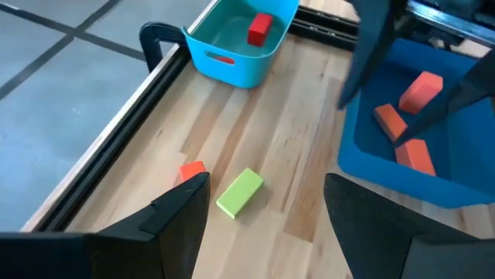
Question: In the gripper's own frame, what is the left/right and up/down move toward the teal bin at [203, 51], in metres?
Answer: Left by 0.078 metres / up by 0.054 metres

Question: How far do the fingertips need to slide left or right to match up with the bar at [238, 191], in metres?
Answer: Left by 0.024 metres

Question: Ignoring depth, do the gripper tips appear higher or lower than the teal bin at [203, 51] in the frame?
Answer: Lower

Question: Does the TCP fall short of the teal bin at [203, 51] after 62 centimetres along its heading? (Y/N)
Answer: N

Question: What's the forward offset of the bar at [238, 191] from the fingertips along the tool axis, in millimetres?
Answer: Approximately 173 millimetres

